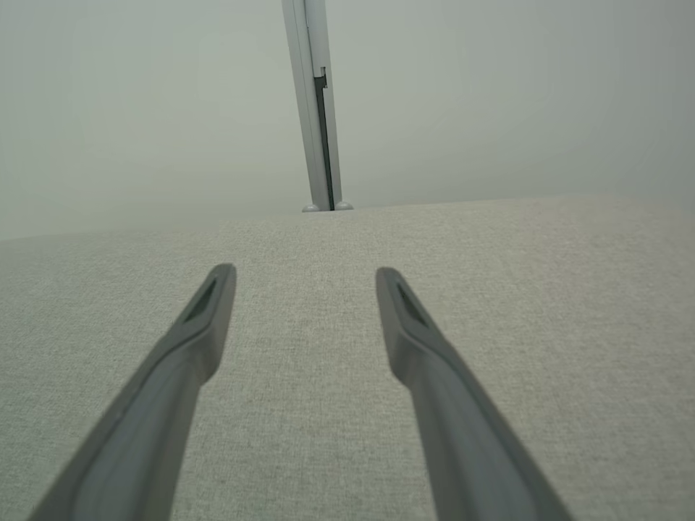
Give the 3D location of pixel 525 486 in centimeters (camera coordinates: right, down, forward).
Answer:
(2.6, 3.3, 5.4)

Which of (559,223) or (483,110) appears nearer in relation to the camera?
(559,223)

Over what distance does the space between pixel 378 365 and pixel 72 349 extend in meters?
0.243

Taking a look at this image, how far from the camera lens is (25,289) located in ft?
1.130

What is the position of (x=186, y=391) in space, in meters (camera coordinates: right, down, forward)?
(-0.032, 0.026, 0.068)

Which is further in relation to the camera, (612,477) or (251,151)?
(251,151)

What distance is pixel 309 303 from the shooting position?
11.37 inches

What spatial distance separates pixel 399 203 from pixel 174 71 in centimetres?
49.9

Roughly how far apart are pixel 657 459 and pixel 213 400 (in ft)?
0.794

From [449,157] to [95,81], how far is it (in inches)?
27.43

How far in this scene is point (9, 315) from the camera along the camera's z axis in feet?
1.000

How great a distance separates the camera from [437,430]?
67 millimetres

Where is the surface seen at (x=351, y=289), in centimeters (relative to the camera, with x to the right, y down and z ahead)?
(0.3, 2.4, 30.0)

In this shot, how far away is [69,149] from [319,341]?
0.800 m

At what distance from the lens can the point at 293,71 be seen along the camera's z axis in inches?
24.01

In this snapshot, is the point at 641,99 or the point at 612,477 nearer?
the point at 612,477

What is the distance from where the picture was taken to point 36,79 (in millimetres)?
627

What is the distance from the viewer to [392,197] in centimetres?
73.2

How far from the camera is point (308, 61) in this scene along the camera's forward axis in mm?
605

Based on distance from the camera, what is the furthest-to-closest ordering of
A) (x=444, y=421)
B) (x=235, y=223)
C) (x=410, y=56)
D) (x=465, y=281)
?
(x=410, y=56)
(x=235, y=223)
(x=465, y=281)
(x=444, y=421)

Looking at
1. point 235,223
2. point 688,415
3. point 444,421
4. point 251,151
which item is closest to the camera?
point 444,421

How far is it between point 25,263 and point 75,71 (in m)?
0.441

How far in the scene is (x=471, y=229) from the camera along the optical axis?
38.0cm
